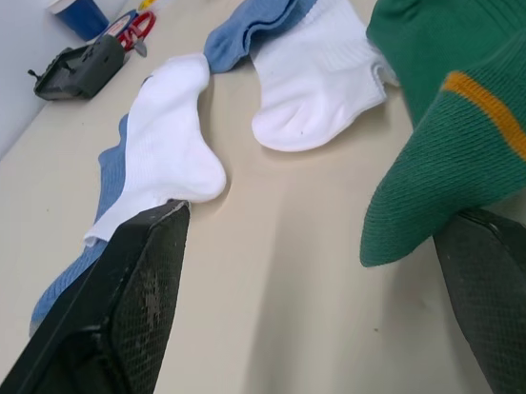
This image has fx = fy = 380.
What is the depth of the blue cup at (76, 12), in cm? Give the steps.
Physical span ≈ 6.0 cm
Edge pixels: (64, 22), (93, 1)
Span in pixels = √((93 - 64)² + (22 - 1)²) = 36 px
Distance from the camera = focal length × physical span / span in pixels = 380 × 6.0 / 36 = 63.3 cm
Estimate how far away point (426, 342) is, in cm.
10.9
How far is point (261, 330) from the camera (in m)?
0.144
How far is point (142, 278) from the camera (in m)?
0.067
